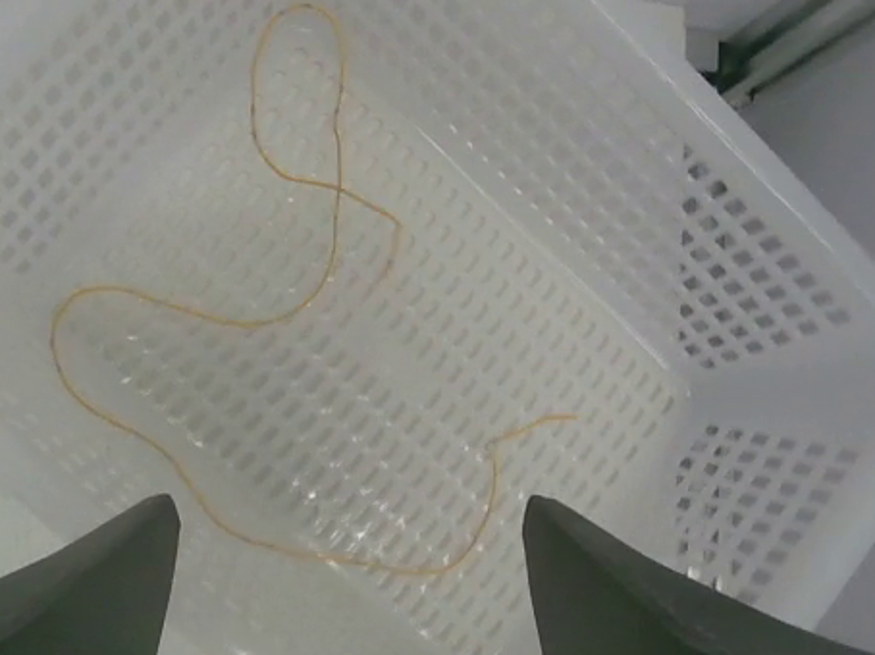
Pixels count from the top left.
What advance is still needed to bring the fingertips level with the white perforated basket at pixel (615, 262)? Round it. About 24 cm, forward only.
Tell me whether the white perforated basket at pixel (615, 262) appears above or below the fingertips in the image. The white perforated basket at pixel (615, 262) appears above the fingertips in the image.
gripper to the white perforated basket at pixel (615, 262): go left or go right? Right, that's it.
